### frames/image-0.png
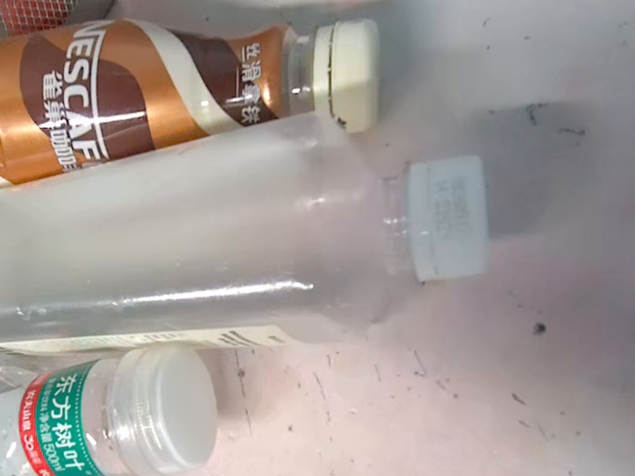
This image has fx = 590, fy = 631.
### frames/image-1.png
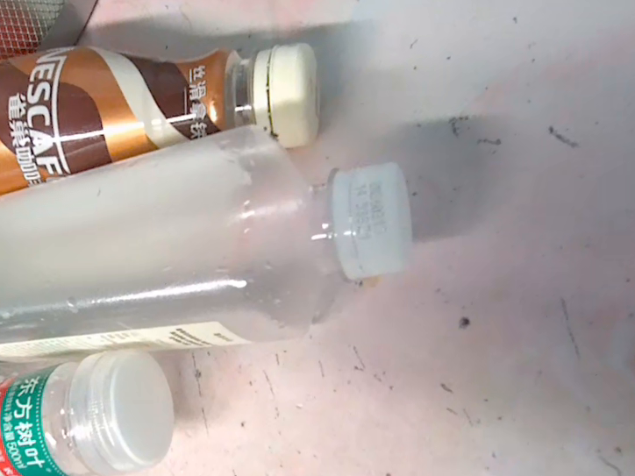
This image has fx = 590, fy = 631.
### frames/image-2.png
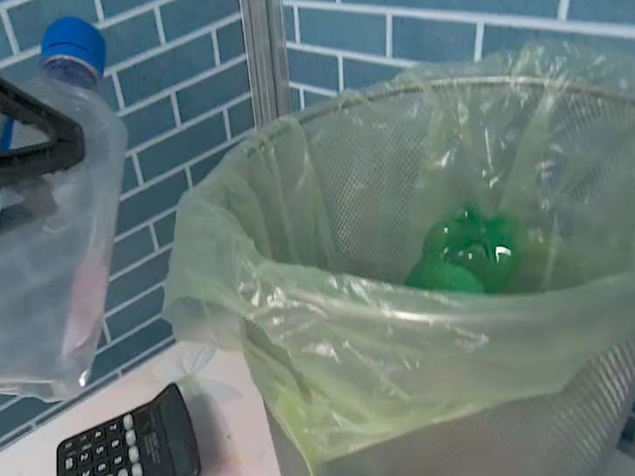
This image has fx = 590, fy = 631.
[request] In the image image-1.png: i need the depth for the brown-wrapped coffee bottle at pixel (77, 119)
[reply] Roughly 212 mm.
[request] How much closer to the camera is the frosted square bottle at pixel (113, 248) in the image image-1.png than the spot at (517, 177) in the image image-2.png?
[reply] 287 mm.
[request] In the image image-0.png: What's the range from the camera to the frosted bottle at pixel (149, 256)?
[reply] Roughly 177 mm.
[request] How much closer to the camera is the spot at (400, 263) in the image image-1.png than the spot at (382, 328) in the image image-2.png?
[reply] 70 mm.
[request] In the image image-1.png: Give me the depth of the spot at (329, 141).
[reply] Roughly 238 mm.
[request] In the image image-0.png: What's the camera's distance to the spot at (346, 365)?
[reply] Roughly 208 mm.
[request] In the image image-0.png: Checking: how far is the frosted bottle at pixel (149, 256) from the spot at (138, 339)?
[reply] Roughly 29 mm.
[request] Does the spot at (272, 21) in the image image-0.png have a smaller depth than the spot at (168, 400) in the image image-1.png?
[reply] No.
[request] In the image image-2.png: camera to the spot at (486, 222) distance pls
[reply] Roughly 459 mm.
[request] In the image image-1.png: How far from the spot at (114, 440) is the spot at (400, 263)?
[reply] Roughly 101 mm.
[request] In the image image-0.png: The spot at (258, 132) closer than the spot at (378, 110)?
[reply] Yes.
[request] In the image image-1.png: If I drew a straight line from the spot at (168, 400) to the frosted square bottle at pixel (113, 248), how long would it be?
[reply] Roughly 58 mm.
